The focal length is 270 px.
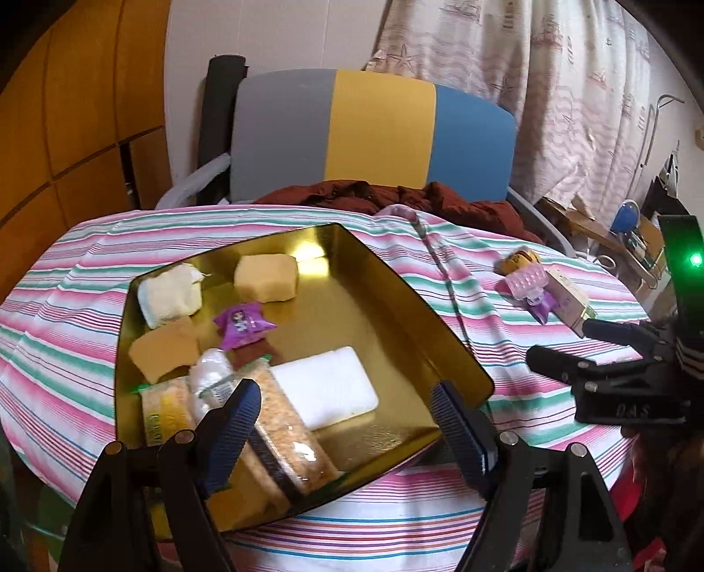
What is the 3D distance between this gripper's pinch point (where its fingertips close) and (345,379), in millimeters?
80

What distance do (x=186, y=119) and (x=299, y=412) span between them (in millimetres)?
1484

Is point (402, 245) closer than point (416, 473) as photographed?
No

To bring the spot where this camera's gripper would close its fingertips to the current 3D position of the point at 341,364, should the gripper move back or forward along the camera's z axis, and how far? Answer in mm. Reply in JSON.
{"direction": "forward", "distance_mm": 86}

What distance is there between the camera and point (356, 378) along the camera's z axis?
210mm

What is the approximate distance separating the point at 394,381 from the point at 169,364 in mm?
202

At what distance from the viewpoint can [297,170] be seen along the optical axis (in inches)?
35.38

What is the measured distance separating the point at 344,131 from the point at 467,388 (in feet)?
3.059

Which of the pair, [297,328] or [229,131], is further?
[229,131]

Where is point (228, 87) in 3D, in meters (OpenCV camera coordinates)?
(-0.475, -0.890, 0.750)

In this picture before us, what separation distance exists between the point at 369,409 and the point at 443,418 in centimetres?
11.0

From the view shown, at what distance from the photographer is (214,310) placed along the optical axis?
0.931 feet

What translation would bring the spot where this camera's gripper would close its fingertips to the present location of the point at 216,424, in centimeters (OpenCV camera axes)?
(-4.4, 0.5, -5.1)

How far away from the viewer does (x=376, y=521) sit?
15.0 cm

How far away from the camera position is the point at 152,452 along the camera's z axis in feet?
0.205

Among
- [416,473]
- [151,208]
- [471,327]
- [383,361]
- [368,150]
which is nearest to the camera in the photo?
[416,473]

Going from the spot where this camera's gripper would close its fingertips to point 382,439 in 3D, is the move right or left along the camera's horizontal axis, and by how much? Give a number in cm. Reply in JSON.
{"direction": "right", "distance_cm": 3.0}

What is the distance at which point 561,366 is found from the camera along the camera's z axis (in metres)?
0.119

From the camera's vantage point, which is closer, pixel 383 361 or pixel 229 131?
pixel 383 361

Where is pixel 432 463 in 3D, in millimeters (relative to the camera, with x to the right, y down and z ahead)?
(69, 125, 185)

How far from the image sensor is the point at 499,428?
20.4cm

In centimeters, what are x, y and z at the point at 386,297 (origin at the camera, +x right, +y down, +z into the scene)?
(4.4, -1.1, 29.3)

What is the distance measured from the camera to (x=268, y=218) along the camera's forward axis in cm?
44.8

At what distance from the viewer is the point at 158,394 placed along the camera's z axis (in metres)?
0.180

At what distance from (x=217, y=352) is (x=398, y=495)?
0.597ft

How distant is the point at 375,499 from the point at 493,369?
0.183 m

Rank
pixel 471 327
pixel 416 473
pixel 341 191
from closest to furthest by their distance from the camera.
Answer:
pixel 416 473 → pixel 471 327 → pixel 341 191
